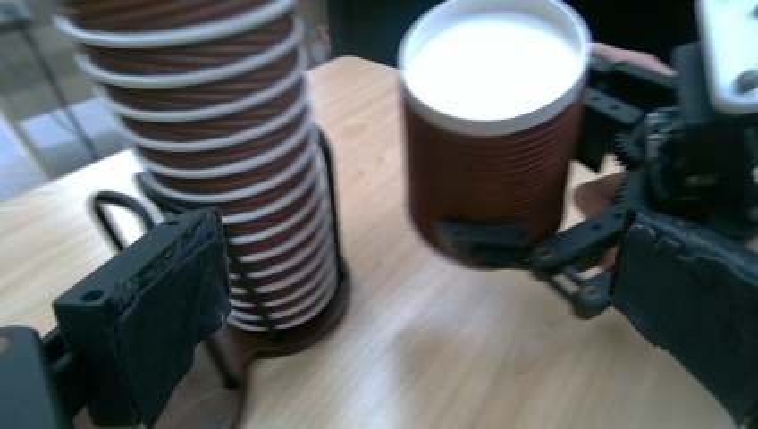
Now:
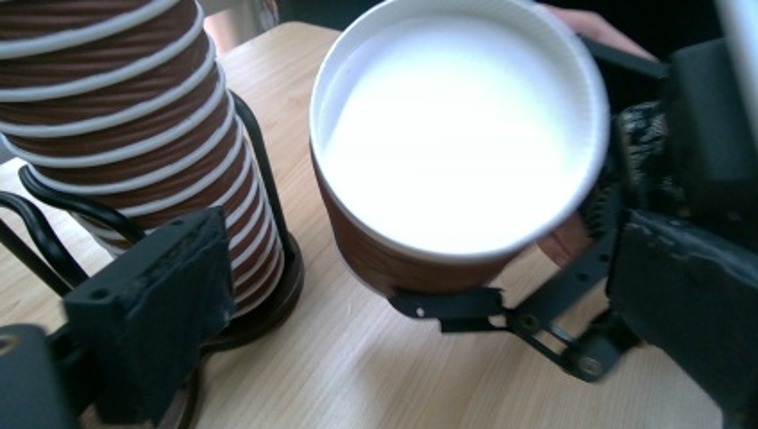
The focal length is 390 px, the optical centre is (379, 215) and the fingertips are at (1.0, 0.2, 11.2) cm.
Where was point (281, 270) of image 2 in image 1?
[333, 288]
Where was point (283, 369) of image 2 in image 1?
[328, 381]
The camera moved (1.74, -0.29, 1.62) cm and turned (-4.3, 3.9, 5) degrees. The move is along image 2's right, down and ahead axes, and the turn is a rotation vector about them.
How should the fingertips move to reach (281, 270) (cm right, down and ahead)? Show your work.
Same point in image 1: (333, 288)
Lens distortion: small
With the camera's turn undone = (333, 288) rotated by (4.3, -3.9, -5) degrees = (312, 264)
Disparity in x = 312 − 281 = 31 px
Pixels from centre = 312 − 379 = -67 px
Depth = (focal length × move right − pixels from centre × move ahead) ÷ disparity = (390 × 1.74 − (-67) × 1.62) ÷ 31 = (678.6 − (-108.54)) ÷ 31 = 787.14 ÷ 31 = 25.4 cm
Right of the camera = (x − centre x) × depth ÷ focal length = (281 − 379) × 25.4 ÷ 390 = -6.4 cm
Down from the camera = (y − centre y) × depth ÷ focal length = (270 − 215) × 25.4 ÷ 390 = 3.6 cm
From the fingertips = (right, down, depth) − fingertips = (-6.4, 3.6, 25.4) − (1.0, 0.2, 11.2) = (-7.4, 3.4, 14.2) cm
Would the fingertips close on that exact spot? no
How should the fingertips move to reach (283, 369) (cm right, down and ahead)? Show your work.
Same point in image 1: (328, 381)
Lens distortion: small
With the camera's turn undone = (328, 381) rotated by (4.3, -3.9, -5) degrees = (316, 354)
Disparity in x = 316 − 283 = 33 px
Pixels from centre = 316 − 379 = -63 px
Depth = (focal length × move right − pixels from centre × move ahead) ÷ disparity = (390 × 1.74 − (-63) × 1.62) ÷ 33 = (678.6 − (-102.06)) ÷ 33 = 780.66 ÷ 33 = 23.7 cm
Right of the camera = (x − centre x) × depth ÷ focal length = (283 − 379) × 23.7 ÷ 390 = -5.8 cm
Down from the camera = (y − centre y) × depth ÷ focal length = (369 − 215) × 23.7 ÷ 390 = 9.4 cm
From the fingertips = (right, down, depth) − fingertips = (-5.8, 9.4, 23.7) − (1.0, 0.2, 11.2) = (-6.8, 9.2, 12.5) cm
Would the fingertips close on that exact spot? no
